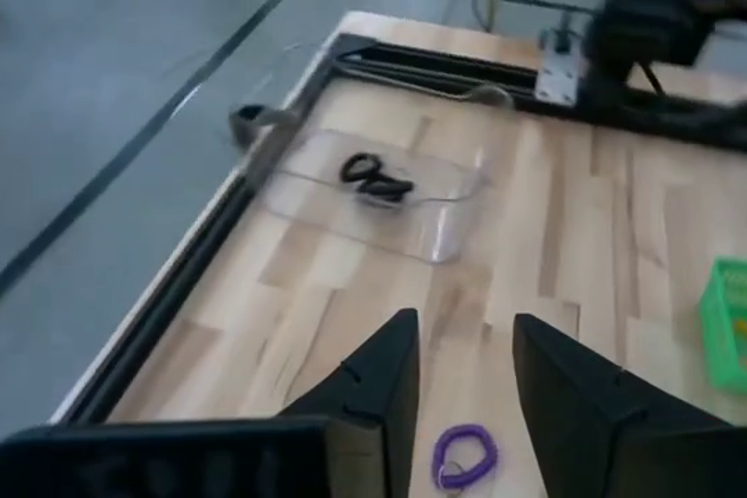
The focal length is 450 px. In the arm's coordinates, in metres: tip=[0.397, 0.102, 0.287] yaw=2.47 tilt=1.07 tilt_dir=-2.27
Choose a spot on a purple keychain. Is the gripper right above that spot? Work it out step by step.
Purple keychain: pixel (459, 430)
Where the gripper would land: below the picture
Offset right in the picture ≈ 0.021 m
Offset up in the picture ≈ 0.069 m
Picture right, in the arm's axes = (cos(yaw), sin(yaw)) = (cos(2.47), sin(2.47)) = (-0.783, 0.622)
Picture up, in the arm's axes = (-sin(yaw), cos(yaw)) = (-0.622, -0.783)
Move = offset right × picture right + offset up × picture up = 0.021 × (-0.783, 0.622) + 0.069 × (-0.622, -0.783) = (-0.059, -0.041) m
New position = tip + move = (0.397, 0.102) + (-0.059, -0.041) = (0.338, 0.061) m
Distance to move = √((-0.059)² + (-0.041)²) = 0.072 m
Lined up (within 0.02 m)? 0.072 ≥ 0.02, so no
